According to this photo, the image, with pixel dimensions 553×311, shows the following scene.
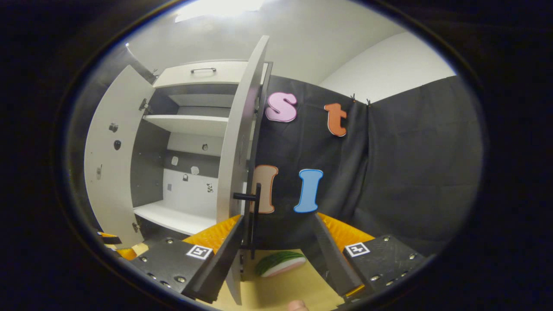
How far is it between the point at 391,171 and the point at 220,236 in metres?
0.889

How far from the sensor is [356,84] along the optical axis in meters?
1.068

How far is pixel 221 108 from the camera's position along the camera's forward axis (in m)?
0.644

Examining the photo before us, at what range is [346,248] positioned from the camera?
0.066m

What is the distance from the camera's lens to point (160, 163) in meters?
0.546

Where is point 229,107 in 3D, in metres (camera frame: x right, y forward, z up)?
(-0.244, 0.631, 0.295)

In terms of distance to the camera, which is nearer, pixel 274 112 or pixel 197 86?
pixel 197 86

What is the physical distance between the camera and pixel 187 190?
62.3 cm

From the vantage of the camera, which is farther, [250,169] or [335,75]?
[335,75]

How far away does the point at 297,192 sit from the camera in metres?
0.768

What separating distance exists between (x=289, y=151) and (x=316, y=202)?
388mm

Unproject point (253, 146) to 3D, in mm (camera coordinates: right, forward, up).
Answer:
(-66, 377, 37)

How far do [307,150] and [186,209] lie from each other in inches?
31.40

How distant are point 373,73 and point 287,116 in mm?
1063

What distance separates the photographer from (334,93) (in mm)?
878

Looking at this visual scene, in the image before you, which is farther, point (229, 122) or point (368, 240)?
point (229, 122)

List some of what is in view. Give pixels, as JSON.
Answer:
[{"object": "watermelon slice", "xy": [281, 264]}]

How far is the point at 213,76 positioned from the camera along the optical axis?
390 millimetres
